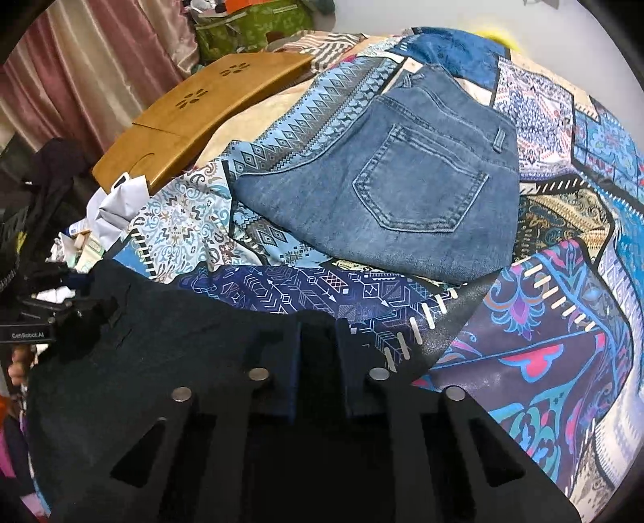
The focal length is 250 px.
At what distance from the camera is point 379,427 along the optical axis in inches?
2.46

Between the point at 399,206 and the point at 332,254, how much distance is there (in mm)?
73

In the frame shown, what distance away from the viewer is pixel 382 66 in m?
0.279

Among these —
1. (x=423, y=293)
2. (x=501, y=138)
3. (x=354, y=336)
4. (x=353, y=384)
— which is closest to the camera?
(x=353, y=384)

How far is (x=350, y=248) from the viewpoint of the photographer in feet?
0.632

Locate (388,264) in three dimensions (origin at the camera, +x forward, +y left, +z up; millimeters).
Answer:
(168, -51, 1)

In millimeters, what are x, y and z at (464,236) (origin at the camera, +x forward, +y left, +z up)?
(164, -114, 23)

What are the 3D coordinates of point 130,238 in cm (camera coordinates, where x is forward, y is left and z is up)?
(23.0, 21.3, 3.2)

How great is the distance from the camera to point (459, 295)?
111 millimetres

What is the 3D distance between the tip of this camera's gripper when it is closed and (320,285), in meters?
0.035

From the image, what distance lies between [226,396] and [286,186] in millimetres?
198

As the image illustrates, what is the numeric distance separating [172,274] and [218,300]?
10.1 cm

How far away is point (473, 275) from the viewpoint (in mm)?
128

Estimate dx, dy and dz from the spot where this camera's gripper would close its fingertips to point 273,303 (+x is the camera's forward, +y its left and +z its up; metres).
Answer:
(0.021, 0.026, 0.014)

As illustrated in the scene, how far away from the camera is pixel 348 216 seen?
0.688ft

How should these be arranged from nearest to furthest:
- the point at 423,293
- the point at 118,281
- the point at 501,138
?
the point at 423,293, the point at 118,281, the point at 501,138

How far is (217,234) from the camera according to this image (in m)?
0.219

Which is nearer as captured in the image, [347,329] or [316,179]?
[347,329]

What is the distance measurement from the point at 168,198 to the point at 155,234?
0.041m

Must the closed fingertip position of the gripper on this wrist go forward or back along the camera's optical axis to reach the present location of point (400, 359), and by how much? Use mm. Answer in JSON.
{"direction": "back", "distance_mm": 20}

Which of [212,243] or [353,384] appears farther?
[212,243]

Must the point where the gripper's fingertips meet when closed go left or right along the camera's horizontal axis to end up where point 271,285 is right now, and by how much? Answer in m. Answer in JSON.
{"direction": "left", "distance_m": 0.029}

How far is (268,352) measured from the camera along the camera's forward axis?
0.088 meters

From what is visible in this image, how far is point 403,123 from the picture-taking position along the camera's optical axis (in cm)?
23.9

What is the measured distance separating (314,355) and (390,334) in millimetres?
42

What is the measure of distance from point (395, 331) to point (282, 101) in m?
0.330
